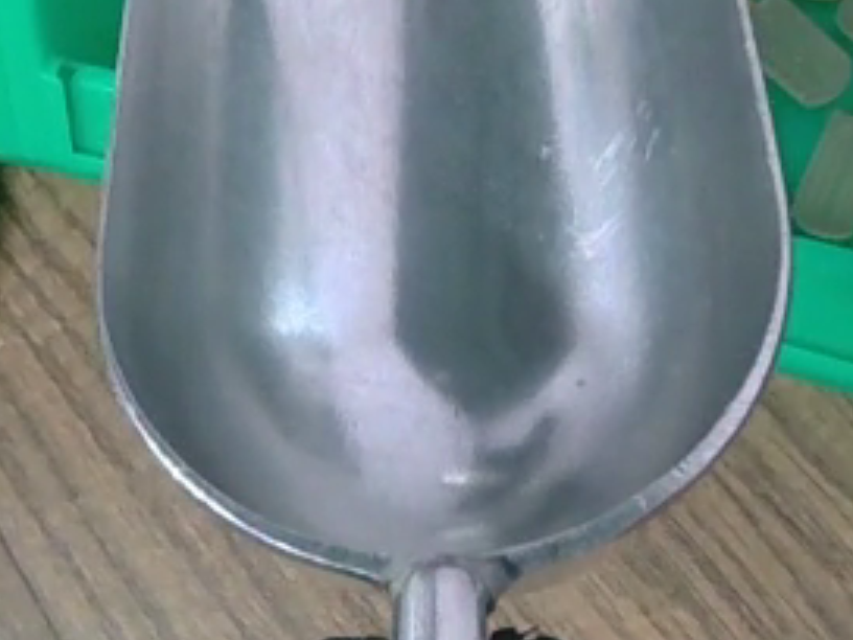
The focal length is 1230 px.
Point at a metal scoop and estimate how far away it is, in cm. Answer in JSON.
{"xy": [446, 202], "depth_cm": 11.7}
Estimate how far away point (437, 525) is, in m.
0.100
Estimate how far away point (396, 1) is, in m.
0.127
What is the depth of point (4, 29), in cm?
26.4
